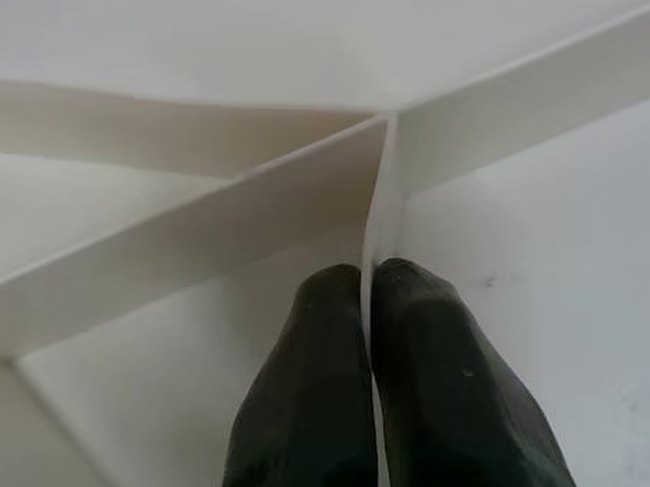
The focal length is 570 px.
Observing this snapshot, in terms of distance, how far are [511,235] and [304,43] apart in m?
0.061

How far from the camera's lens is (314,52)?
0.402 feet

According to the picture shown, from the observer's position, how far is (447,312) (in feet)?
0.238

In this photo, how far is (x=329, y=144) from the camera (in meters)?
0.110

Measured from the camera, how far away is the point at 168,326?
13.2 centimetres

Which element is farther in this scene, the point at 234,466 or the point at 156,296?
the point at 156,296

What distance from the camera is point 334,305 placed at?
0.247ft

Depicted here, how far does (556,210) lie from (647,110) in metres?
0.034

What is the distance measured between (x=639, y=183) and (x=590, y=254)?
0.018 metres

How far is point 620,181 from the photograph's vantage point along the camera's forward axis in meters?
0.117

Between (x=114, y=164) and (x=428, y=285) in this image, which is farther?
(x=114, y=164)

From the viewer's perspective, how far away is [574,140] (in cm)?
12.7

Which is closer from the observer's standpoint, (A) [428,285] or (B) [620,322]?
(A) [428,285]

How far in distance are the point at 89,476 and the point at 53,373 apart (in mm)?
26

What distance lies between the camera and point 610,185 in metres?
0.117

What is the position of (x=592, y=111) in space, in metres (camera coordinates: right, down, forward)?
(0.059, -0.029, 0.125)

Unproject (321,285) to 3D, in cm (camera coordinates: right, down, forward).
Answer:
(-0.1, 0.6, 8.1)

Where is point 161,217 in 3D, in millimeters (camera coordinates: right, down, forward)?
(-33, -5, 112)

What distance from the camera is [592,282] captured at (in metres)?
0.115

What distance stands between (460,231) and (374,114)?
3.3cm
